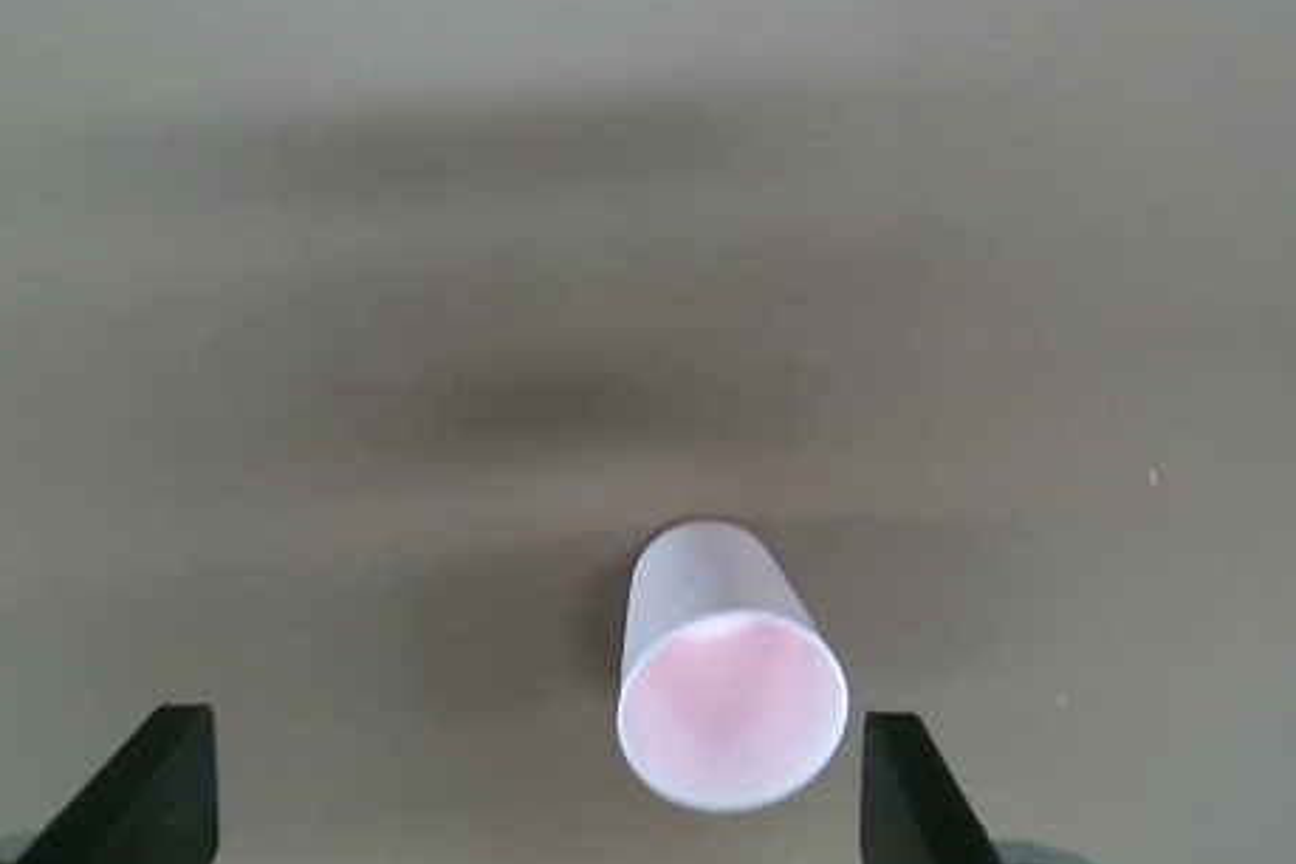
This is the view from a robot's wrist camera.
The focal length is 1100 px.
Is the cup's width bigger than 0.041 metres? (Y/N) Y
